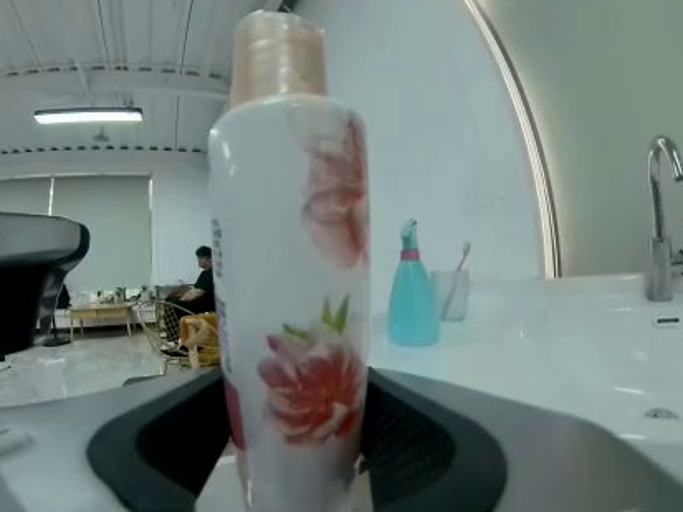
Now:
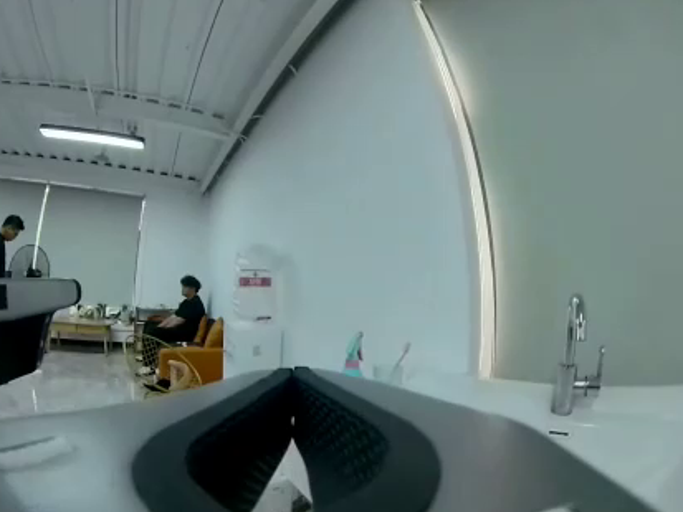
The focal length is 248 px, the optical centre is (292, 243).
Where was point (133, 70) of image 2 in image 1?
[121, 38]
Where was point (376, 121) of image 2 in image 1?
[386, 30]
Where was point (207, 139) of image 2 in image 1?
[207, 101]
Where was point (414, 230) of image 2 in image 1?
[448, 127]
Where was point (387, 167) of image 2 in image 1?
[406, 71]
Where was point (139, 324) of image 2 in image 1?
[160, 302]
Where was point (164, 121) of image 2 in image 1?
[160, 88]
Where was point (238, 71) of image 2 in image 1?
[231, 23]
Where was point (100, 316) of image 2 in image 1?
[120, 299]
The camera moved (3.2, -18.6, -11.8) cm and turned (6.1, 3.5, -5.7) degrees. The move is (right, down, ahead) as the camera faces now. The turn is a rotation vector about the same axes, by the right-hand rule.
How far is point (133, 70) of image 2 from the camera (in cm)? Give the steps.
In image 1: (121, 38)
Lens distortion: too large to triangulate
Depth ≈ 178.3 cm
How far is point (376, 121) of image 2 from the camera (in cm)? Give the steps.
In image 1: (386, 30)
Lens distortion: too large to triangulate
Depth ≈ 101.4 cm
